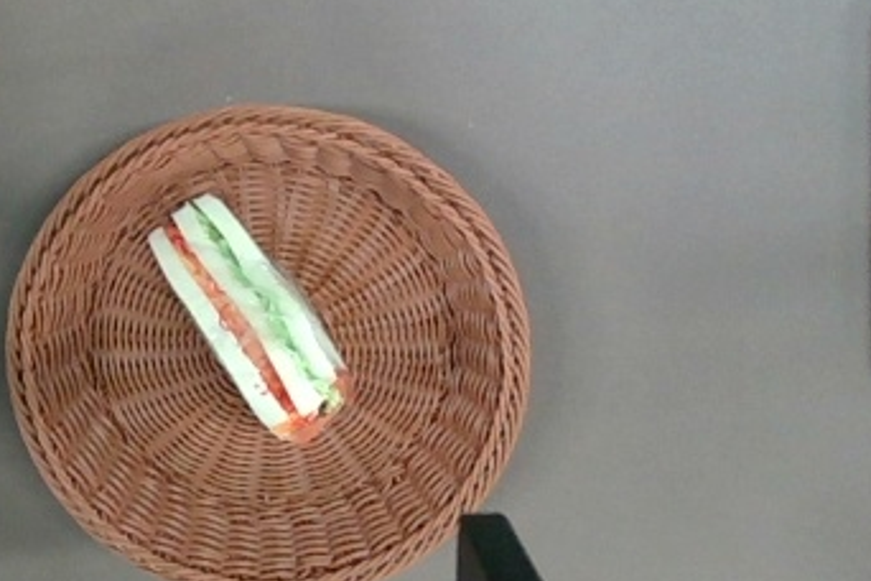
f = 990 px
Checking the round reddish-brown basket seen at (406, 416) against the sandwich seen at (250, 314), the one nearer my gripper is the sandwich.
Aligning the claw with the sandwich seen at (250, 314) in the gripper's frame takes 1.0 cm left and 6.1 cm down.
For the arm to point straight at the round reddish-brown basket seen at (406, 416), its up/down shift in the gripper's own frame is 14.7 cm down.
